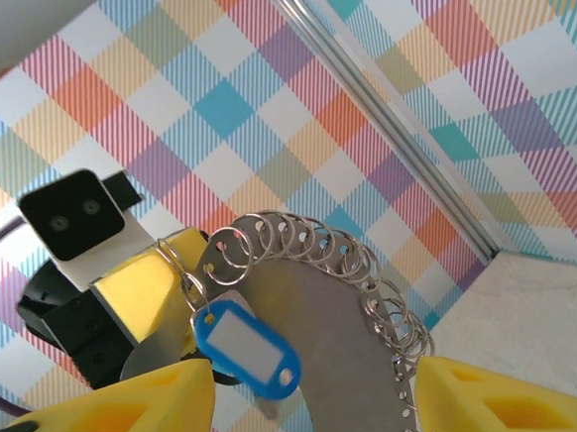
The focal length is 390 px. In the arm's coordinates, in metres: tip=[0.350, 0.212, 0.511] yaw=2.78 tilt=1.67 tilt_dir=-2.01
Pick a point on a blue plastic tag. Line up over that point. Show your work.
Blue plastic tag: pixel (239, 343)
Spot straight below the gripper: below the image
Error right in the image: about -0.040 m
Error up in the image: about 0.055 m
Image right, in the arm's axes = (cos(yaw), sin(yaw)) = (cos(2.78), sin(2.78)) = (-0.935, 0.354)
Image up, in the arm's axes = (-sin(yaw), cos(yaw)) = (-0.354, -0.935)
Move = error right * image right + error up * image up = -0.040 * (-0.935, 0.354) + 0.055 * (-0.354, -0.935) = (0.018, -0.066) m
Goal = tip + move = (0.350, 0.212) + (0.018, -0.066) = (0.368, 0.146) m
Length of the move = sqrt(0.018^2 + (-0.066)^2) = 0.068 m
Already lined up (within 0.02 m)? 0.068 >= 0.02, so no
